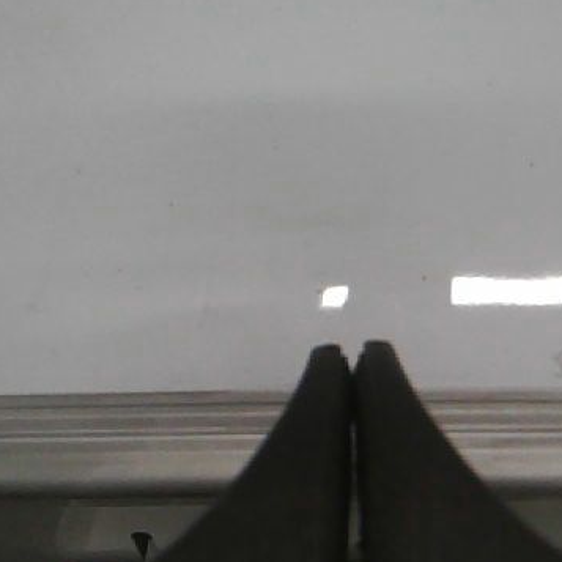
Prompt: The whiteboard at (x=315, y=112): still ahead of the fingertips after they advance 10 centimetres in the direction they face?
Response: No.

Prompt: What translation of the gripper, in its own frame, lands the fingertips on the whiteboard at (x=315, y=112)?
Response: 0.8 centimetres left, 2.8 centimetres up, 6.5 centimetres forward.

